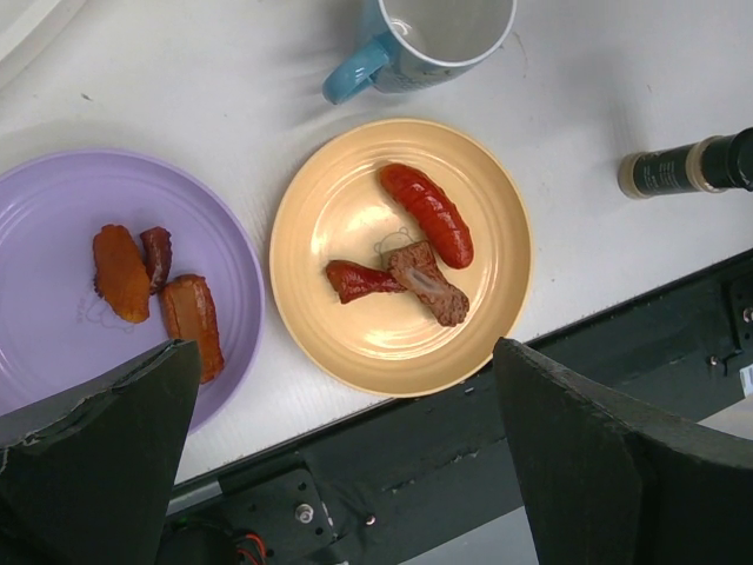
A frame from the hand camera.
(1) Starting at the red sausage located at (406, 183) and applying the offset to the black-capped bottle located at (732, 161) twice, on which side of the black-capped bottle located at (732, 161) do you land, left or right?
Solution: right
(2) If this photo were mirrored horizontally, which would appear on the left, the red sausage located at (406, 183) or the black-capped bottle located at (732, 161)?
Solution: the black-capped bottle
